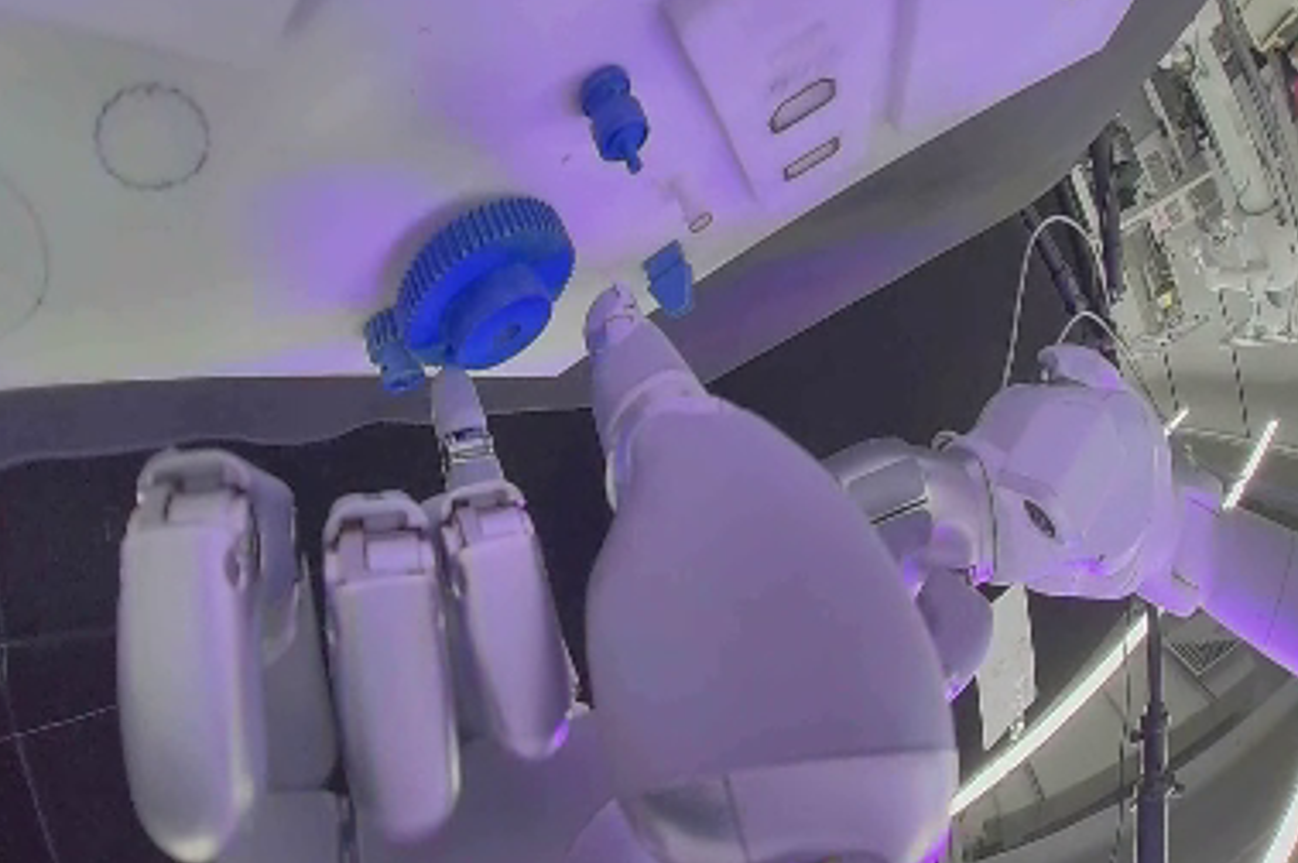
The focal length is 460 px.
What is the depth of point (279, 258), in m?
0.103
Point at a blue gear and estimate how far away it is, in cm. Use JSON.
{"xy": [488, 279], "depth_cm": 13.2}
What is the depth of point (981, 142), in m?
0.199
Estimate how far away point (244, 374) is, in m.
0.142
